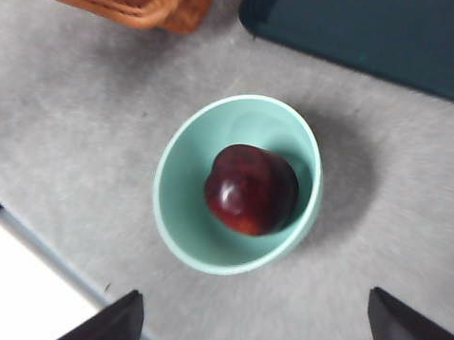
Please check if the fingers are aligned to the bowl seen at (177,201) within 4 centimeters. Nope.
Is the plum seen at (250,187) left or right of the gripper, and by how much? 0.4 centimeters to the left.
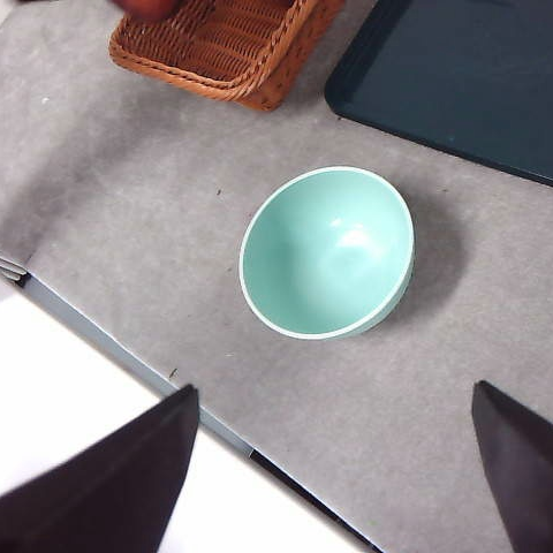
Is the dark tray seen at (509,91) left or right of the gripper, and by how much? 12.8 centimeters to the right.
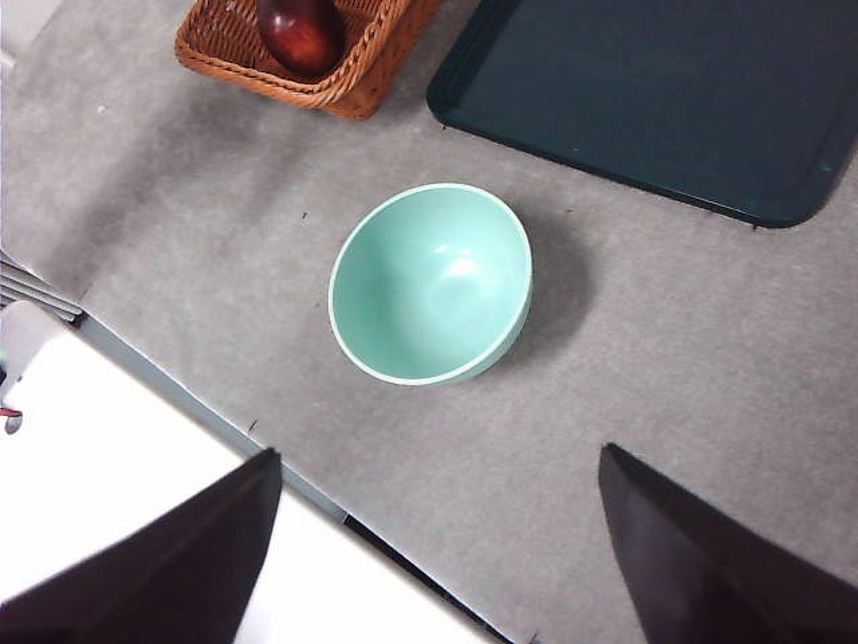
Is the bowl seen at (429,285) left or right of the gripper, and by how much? 0.7 centimeters to the left.
